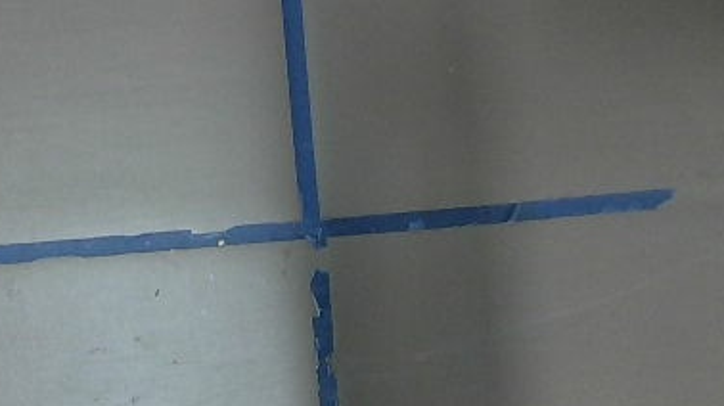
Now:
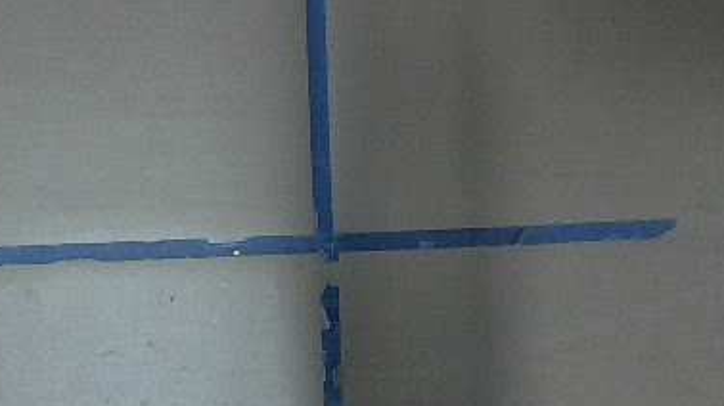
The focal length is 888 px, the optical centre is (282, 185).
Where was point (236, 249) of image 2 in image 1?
[221, 239]
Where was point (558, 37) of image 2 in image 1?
[543, 6]
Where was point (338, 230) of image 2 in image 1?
[324, 215]
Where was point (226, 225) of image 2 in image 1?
[210, 214]
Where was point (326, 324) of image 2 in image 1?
[317, 311]
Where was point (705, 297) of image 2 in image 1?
[705, 268]
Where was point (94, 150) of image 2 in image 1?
[70, 144]
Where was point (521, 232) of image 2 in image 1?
[514, 209]
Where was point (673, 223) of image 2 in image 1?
[671, 193]
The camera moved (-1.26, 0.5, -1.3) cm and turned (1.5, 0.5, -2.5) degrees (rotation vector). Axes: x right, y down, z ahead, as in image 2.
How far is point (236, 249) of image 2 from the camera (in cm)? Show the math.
In image 1: (221, 239)
Lens distortion: small
Without the rotation = (221, 239) rotated by (-1.5, -0.5, 2.5) degrees = (210, 260)
Disparity in x = 210 - 236 = -26 px
Pixels from centre = 210 - 282 = -72 px
Depth = (focal length × move right - pixels from centre × move ahead) / disparity = (888 × (-1.26) - (-72) × (-1.3)) / (-26) = (-1118.88 - 93.6) / (-26) = -1212.48 / (-26) = 46.6 cm
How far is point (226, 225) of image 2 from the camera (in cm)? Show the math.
In image 1: (210, 214)
Lens distortion: small
Without the rotation = (210, 214) rotated by (-1.5, -0.5, 2.5) degrees = (200, 234)
Disparity in x = 200 - 226 = -26 px
Pixels from centre = 200 - 282 = -82 px
Depth = (focal length × move right - pixels from centre × move ahead) / disparity = (888 × (-1.26) - (-82) × (-1.3)) / (-26) = (-1118.88 - 106.6) / (-26) = -1225.48 / (-26) = 47.1 cm
